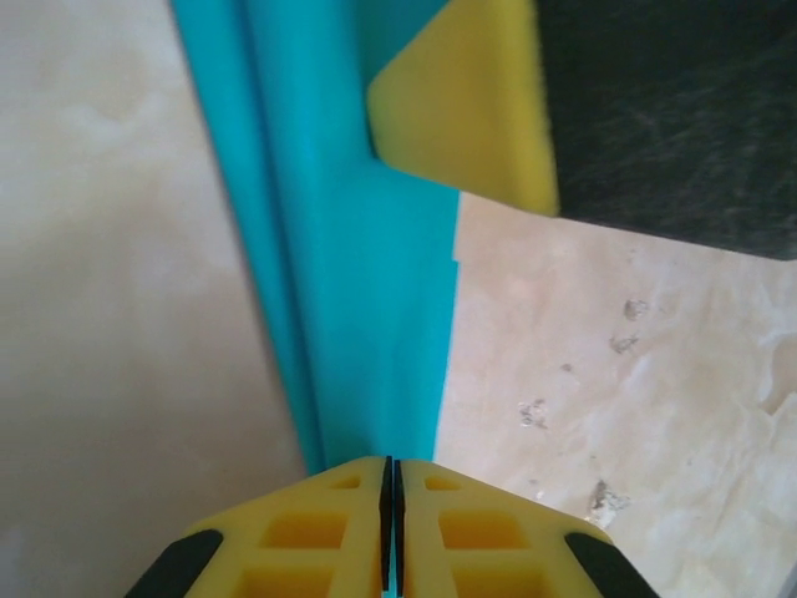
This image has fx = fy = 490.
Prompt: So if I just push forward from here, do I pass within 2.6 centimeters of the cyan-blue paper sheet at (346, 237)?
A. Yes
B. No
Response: B.

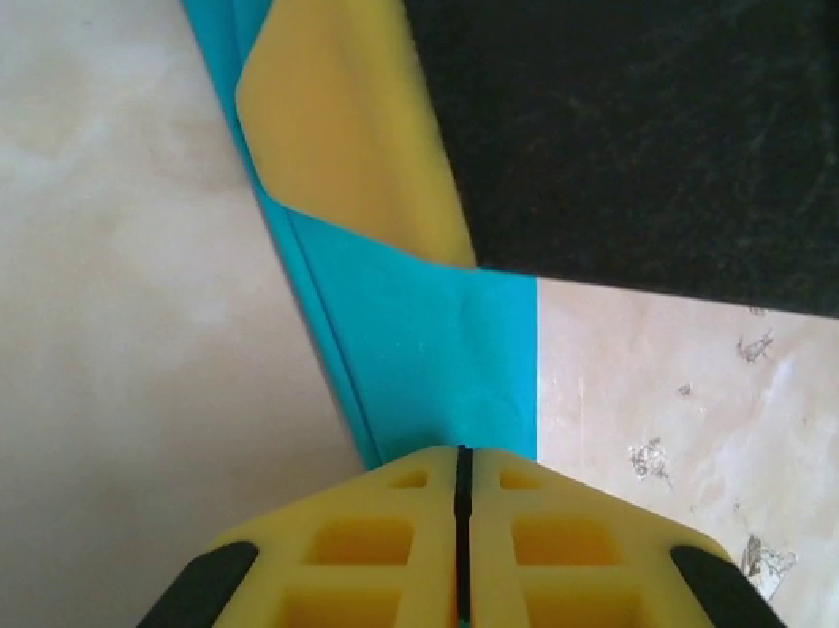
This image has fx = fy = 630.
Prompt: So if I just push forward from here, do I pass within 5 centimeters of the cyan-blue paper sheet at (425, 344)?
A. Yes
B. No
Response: A.

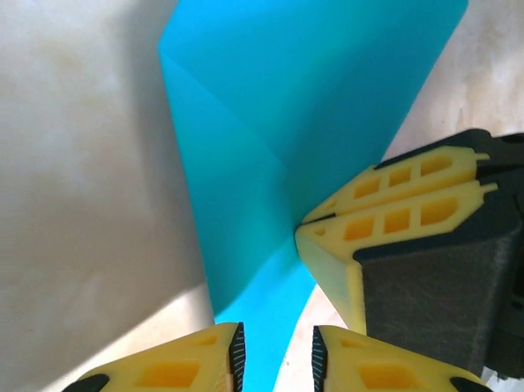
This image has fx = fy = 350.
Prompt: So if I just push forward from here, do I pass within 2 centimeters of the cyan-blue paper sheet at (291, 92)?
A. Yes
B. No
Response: B.

